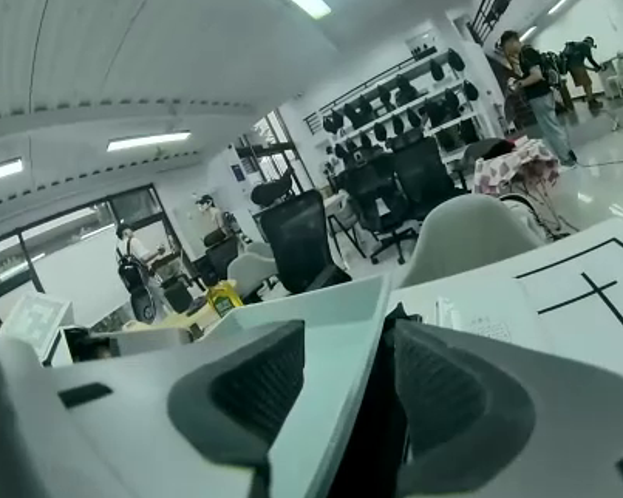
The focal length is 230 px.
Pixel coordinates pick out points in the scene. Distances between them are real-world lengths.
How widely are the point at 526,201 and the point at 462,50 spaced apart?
103.44 inches

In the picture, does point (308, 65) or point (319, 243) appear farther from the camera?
point (308, 65)

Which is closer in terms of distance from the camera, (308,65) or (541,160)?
(541,160)

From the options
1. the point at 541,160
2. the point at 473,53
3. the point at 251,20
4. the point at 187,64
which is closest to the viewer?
the point at 541,160

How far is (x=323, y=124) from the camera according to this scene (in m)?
2.740

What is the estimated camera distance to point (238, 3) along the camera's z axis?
54.07 inches

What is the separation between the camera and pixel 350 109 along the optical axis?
8.276ft

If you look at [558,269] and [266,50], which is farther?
[266,50]

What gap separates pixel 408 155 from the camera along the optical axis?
6.074ft

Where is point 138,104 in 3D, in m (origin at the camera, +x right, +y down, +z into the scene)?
(-2.077, -1.557, 2.114)

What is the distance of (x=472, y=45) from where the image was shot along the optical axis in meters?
2.639

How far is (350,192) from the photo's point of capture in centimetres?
200.3

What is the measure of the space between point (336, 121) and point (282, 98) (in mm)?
1423

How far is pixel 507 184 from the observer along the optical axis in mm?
1116

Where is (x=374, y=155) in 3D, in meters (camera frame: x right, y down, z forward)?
(0.518, -0.773, 1.778)

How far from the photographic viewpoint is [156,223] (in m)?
3.916

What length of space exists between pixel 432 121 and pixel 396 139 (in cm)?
67.7

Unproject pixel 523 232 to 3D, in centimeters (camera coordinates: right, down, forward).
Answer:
(53.9, -2.2, 45.6)

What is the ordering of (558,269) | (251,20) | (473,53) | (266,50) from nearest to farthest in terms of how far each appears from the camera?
(558,269) < (251,20) < (266,50) < (473,53)

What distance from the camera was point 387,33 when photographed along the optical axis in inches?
90.10

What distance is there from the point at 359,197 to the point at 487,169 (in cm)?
106.9

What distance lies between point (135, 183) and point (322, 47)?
12.250ft

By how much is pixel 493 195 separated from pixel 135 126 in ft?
12.562
